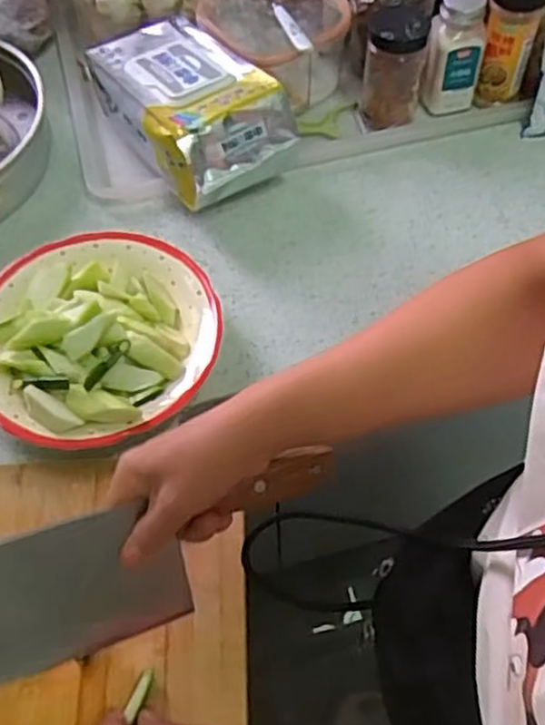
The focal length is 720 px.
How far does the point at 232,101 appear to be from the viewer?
63.7 cm

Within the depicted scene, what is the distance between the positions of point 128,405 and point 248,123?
27.7 centimetres

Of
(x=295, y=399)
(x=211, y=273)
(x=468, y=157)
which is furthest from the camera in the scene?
(x=468, y=157)

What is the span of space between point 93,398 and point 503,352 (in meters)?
0.30

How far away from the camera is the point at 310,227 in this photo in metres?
0.70

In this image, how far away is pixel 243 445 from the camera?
0.42 m

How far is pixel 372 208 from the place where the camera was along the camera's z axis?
2.327 feet

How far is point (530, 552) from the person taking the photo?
0.32 metres

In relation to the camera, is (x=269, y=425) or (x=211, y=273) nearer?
(x=269, y=425)

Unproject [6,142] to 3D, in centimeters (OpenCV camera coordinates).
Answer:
(-28.6, -23.6, 77.5)

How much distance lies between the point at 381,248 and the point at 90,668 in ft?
1.44

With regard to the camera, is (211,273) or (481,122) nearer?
(211,273)

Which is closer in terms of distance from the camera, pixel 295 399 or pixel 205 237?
pixel 295 399

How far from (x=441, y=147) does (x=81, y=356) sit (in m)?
0.44

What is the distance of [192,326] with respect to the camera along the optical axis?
598 millimetres

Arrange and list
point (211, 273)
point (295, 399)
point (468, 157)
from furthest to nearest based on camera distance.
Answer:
point (468, 157) > point (211, 273) > point (295, 399)

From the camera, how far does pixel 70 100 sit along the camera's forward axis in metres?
0.81

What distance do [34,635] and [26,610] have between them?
1.7cm

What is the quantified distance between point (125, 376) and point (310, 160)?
31.6cm

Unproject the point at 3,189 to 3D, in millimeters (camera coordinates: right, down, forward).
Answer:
(-253, -163, 678)

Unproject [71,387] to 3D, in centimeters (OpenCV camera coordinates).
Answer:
(-15.4, 1.9, 54.8)

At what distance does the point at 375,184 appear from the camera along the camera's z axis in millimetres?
726

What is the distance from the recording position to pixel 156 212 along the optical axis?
0.71 meters
